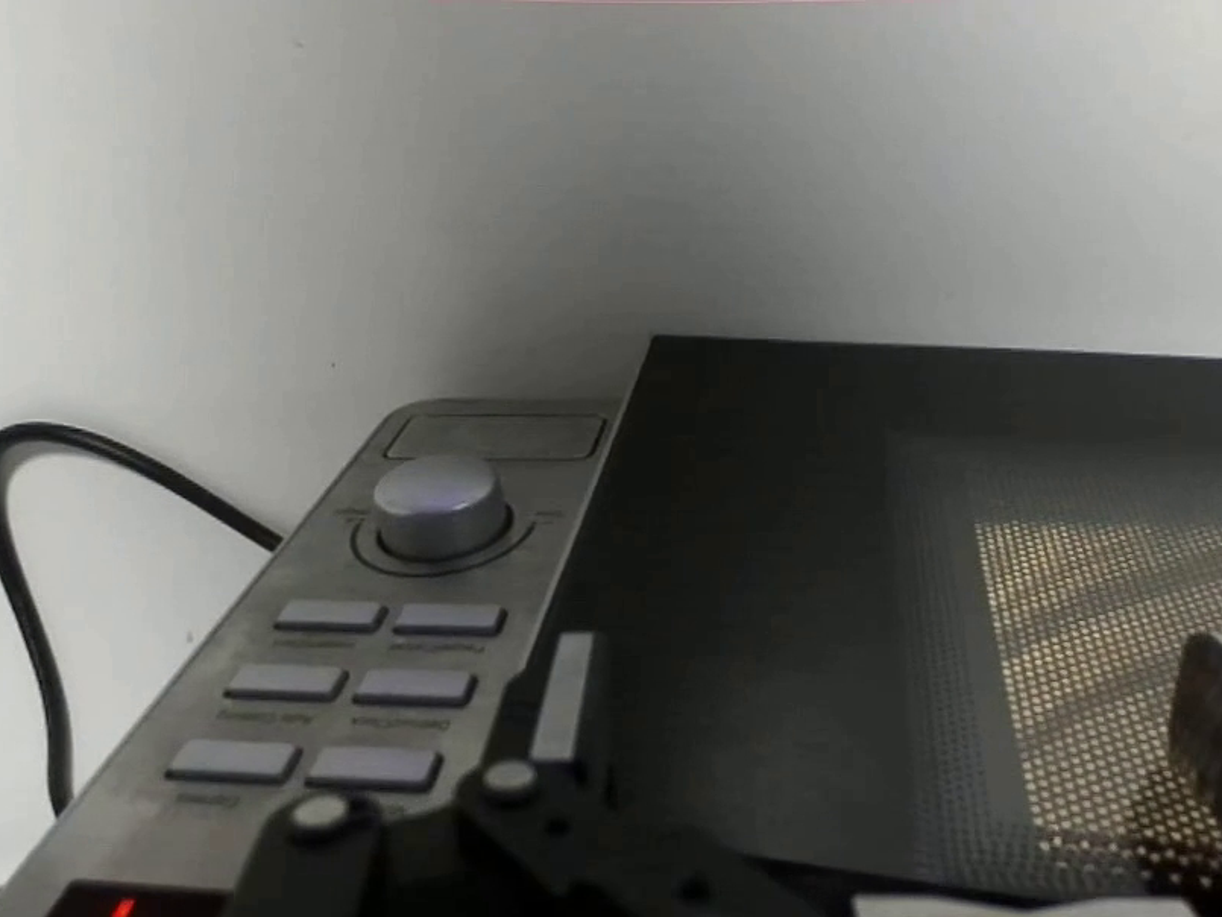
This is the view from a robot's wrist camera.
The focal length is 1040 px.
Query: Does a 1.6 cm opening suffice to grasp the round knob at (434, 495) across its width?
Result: no
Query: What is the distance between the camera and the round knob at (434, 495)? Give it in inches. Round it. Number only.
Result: 10
